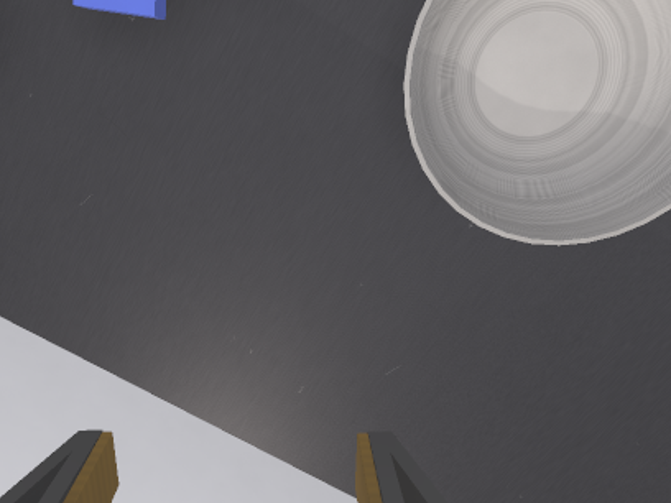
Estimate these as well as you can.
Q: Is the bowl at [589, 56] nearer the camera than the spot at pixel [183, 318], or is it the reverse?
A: The bowl at [589, 56]
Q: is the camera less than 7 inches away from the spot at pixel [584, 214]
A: No
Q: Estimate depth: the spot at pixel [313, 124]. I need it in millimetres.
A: 357 millimetres
